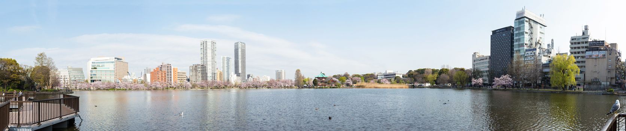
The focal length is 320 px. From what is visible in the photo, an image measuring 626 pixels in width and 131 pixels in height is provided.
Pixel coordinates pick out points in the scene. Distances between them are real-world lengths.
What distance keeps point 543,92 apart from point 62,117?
7546 cm

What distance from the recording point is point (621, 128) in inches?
683

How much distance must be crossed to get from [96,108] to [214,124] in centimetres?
1735

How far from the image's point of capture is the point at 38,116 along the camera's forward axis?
13648 mm

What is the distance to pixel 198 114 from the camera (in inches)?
1000

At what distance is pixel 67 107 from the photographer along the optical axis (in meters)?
17.8

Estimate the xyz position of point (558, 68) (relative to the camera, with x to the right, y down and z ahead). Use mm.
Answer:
(49321, 564, 63875)

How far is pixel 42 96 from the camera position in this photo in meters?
34.8

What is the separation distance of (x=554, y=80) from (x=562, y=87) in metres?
2.05

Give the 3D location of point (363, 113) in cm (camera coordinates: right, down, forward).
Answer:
(416, 398, 2609)

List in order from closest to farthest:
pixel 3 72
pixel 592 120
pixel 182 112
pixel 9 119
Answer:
pixel 9 119 → pixel 592 120 → pixel 182 112 → pixel 3 72

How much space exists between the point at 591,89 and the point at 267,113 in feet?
237

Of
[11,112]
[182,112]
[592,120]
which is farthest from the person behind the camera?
[182,112]

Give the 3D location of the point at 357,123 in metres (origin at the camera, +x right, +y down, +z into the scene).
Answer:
(2.95, 3.81, 20.94)

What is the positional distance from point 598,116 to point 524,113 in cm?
449

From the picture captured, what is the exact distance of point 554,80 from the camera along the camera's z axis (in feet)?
211

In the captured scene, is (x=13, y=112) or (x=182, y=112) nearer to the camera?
(x=13, y=112)

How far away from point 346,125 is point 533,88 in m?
73.0

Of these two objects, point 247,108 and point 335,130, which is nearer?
point 335,130

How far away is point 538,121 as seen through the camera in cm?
2105

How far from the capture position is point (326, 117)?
77.9 feet

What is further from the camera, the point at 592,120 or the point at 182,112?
the point at 182,112

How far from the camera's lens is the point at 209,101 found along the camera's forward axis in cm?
4047
